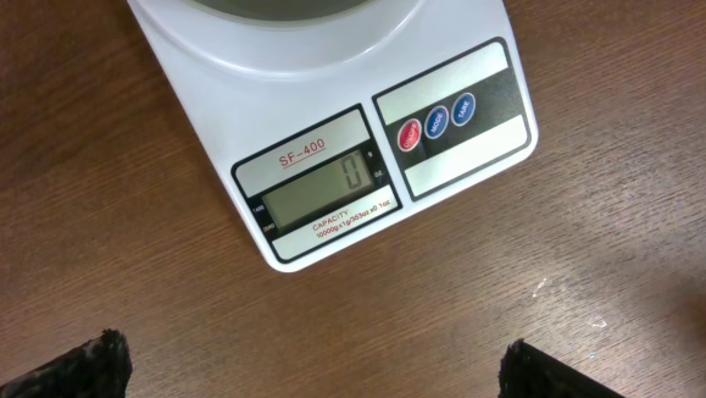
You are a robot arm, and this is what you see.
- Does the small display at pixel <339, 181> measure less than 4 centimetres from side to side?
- yes
